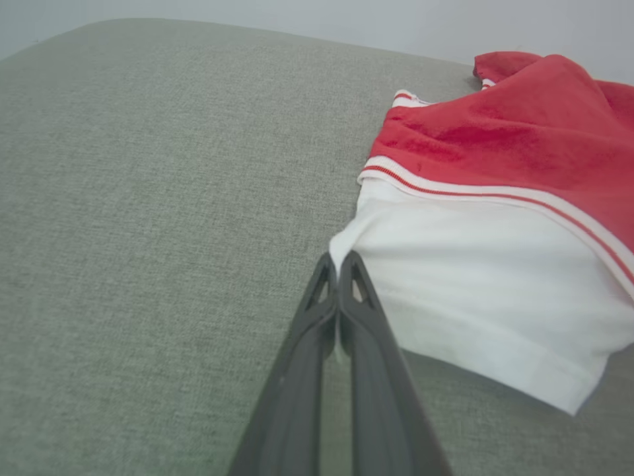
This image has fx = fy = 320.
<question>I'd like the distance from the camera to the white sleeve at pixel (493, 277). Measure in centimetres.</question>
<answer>13.0 cm</answer>
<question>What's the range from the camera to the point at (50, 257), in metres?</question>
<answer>0.141 m</answer>
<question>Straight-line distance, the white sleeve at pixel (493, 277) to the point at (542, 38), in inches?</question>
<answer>22.3 in</answer>
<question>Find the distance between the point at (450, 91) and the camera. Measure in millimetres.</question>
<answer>269 mm</answer>
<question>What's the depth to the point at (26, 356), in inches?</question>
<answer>4.6 in</answer>
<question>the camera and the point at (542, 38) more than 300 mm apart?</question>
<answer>yes</answer>
